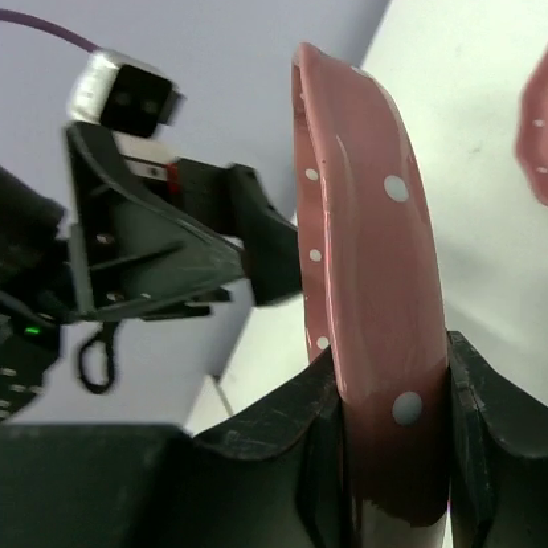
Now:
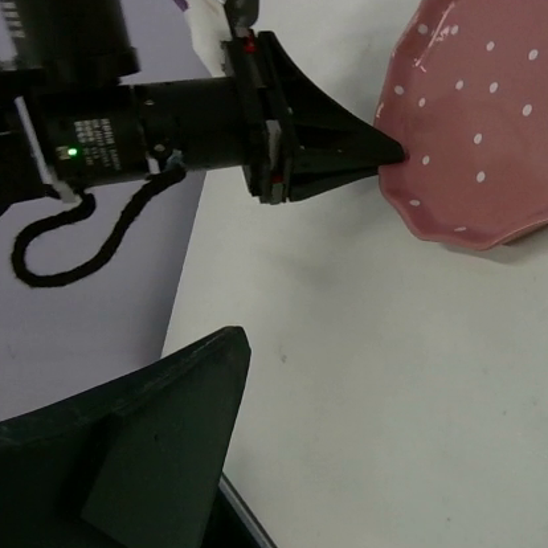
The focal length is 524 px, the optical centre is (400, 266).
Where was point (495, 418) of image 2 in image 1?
hidden
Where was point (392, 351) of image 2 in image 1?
hidden
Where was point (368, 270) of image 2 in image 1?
hidden
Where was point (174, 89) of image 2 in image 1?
moved
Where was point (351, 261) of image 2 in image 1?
hidden
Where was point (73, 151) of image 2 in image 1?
moved
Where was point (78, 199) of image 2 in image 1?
moved
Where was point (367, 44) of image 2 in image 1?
[480, 145]
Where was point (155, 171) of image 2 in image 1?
moved
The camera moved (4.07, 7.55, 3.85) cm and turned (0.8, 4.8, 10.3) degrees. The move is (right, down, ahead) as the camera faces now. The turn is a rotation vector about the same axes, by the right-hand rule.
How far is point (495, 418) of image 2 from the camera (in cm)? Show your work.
In image 1: hidden, so can't triangulate
Estimated depth ≈ 28.3 cm
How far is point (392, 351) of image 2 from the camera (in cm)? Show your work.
In image 1: hidden, so can't triangulate
Estimated depth ≈ 35.1 cm
